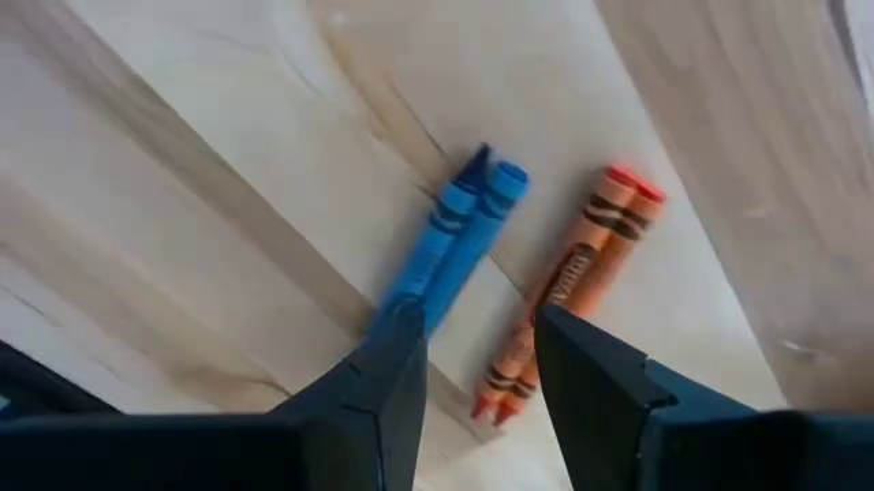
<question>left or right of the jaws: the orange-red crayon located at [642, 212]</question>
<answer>Right.</answer>
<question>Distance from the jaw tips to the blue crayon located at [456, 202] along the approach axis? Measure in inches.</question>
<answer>0.3 inches.</answer>
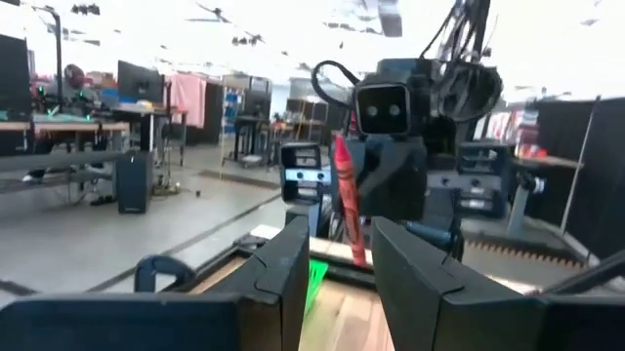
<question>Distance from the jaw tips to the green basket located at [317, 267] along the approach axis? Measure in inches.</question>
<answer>13.5 inches.</answer>
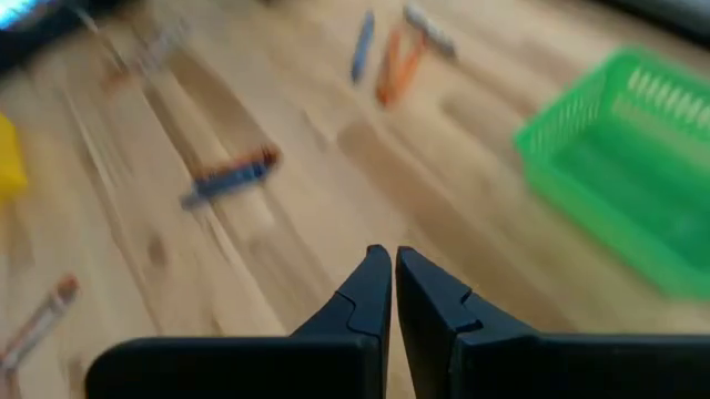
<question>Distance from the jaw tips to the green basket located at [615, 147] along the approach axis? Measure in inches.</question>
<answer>7.1 inches.</answer>
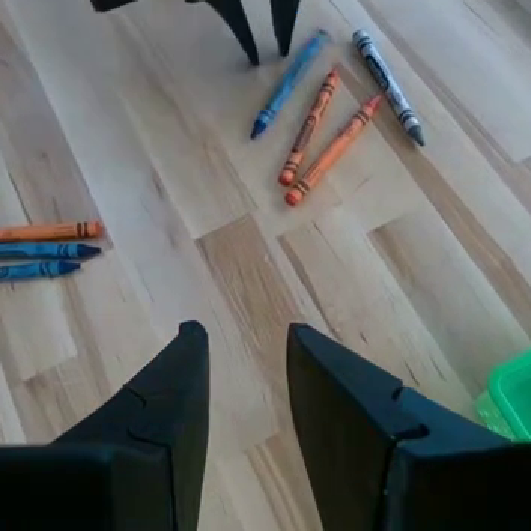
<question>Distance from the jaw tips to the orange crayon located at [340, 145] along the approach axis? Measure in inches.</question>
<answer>8.1 inches.</answer>
